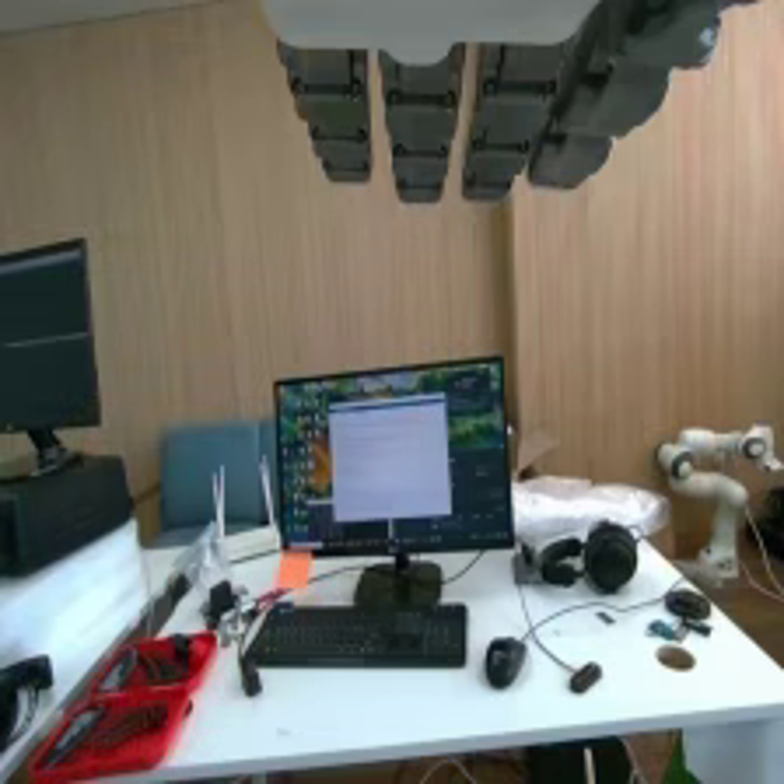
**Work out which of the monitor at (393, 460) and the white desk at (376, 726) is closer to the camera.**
The white desk, it seems.

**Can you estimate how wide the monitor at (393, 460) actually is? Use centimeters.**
Approximately 52.3 cm.

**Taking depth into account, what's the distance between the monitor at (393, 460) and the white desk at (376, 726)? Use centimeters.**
Straight line: 42.7 cm.

